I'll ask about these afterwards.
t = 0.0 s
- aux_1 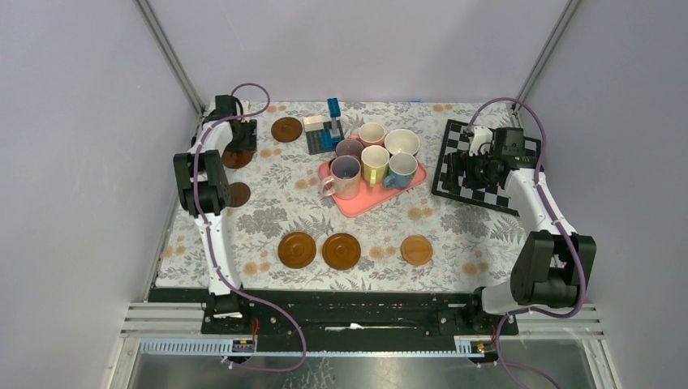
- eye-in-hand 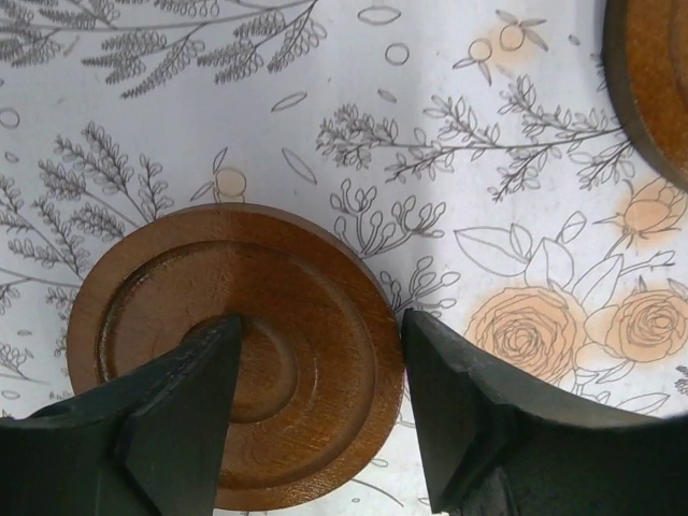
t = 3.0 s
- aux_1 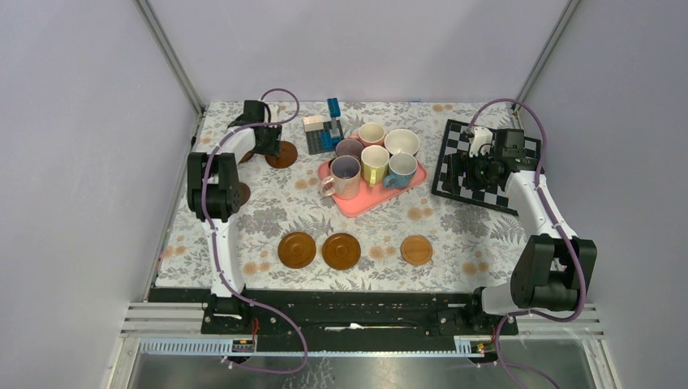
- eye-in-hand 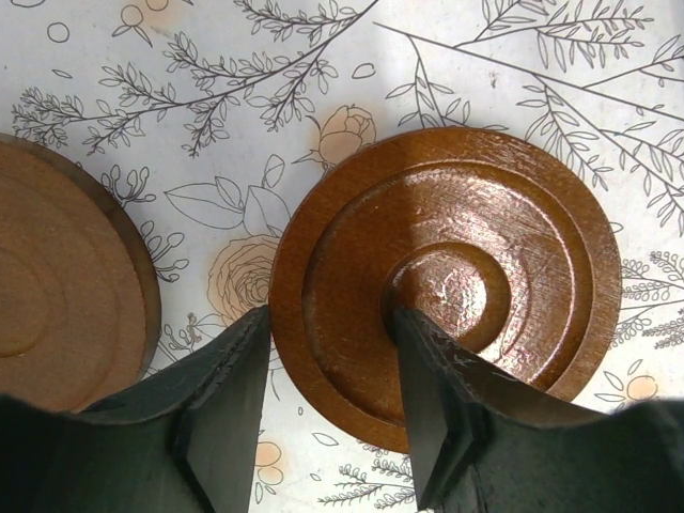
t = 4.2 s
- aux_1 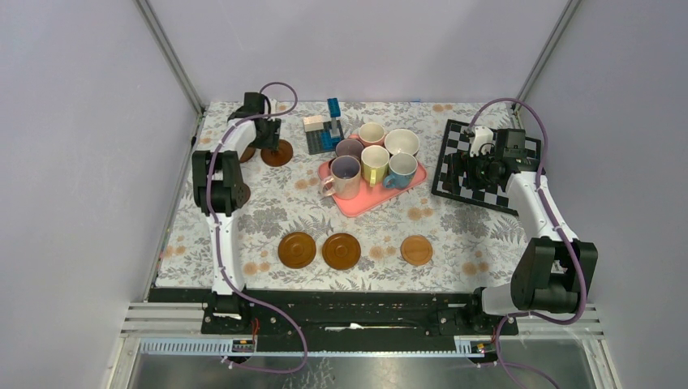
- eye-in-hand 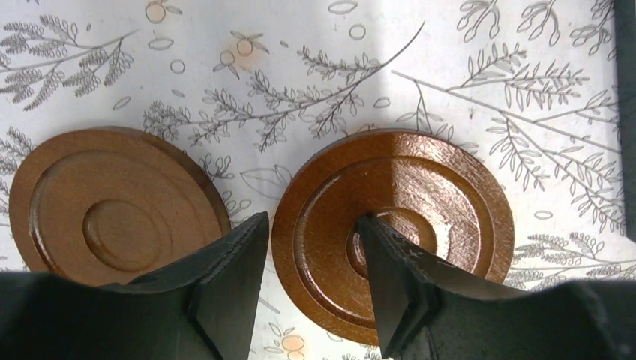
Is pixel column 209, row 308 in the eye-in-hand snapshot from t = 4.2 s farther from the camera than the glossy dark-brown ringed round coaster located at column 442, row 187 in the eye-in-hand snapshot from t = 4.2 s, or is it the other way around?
glossy dark-brown ringed round coaster located at column 442, row 187 in the eye-in-hand snapshot from t = 4.2 s

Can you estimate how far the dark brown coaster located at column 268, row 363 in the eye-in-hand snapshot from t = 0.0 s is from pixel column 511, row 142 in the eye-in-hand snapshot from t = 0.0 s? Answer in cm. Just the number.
10.0

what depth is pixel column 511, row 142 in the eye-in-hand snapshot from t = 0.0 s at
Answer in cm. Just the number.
13.6

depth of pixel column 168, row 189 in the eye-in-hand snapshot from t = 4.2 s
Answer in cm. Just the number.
14.8

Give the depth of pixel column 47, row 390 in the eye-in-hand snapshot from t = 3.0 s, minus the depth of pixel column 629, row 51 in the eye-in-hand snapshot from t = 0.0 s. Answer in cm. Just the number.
3.8

